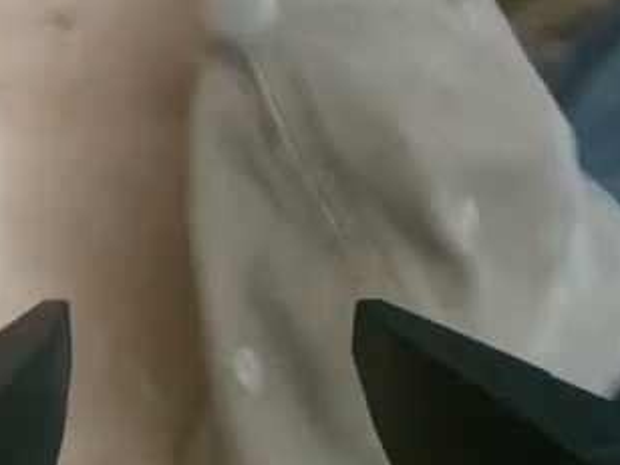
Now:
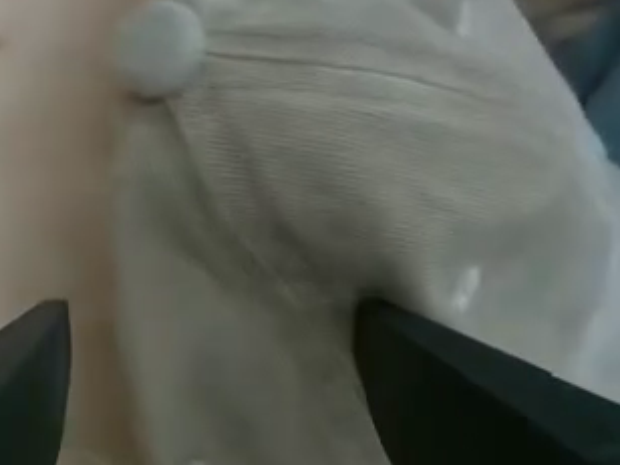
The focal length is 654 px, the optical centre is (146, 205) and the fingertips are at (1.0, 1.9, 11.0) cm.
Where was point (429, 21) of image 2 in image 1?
[444, 8]
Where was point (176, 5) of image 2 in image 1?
out of view
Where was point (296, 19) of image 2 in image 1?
[344, 0]
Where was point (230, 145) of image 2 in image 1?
[290, 91]
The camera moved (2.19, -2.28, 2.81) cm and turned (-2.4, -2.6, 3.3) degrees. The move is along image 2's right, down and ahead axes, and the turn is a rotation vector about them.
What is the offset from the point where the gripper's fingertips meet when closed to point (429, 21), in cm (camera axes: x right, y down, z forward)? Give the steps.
Match in image 1: (444, 8)
Lens distortion: small
Corrected for the turn = (444, 8) rotated by (2.4, 2.6, -3.3) degrees = (472, -45)
Disparity in y = -45 - 21 = -66 px
Pixels from centre = -45 - 205 = -250 px
Depth = (focal length * move down - pixels from centre * move ahead) / disparity = (654 * (-2.28) - (-250) * 2.81) / (-66) = (-1491.12 - (-702.5)) / (-66) = -788.62 / (-66) = 11.9 cm
Right of the camera = (x - centre x) * depth / focal length = (429 - 146) * 11.9 / 654 = 5.1 cm
Down from the camera = (y - centre y) * depth / focal length = (21 - 205) * 11.9 / 654 = -3.3 cm
From the fingertips = (right, down, depth) - fingertips = (5.1, -3.3, 11.9) - (1.0, 1.9, 11.0) = (4.1, -5.2, 0.9) cm
Would closing now pinch that exact spot? no
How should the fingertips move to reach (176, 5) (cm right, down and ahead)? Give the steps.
Match in image 1: out of view, so can't triangulate
Estimated depth ~ 11.0 cm
Right of the camera = (x - centre x) * depth / focal length = (176 - 146) * 11.0 / 654 = 0.5 cm
Down from the camera = (y - centre y) * depth / focal length = (5 - 205) * 11.0 / 654 = -3.4 cm
From the fingertips = (right, down, depth) - fingertips = (0.5, -3.4, 11.0) - (1.0, 1.9, 11.0) = (-0.5, -5.3, 0.0) cm
Would closing now pinch that exact spot? no
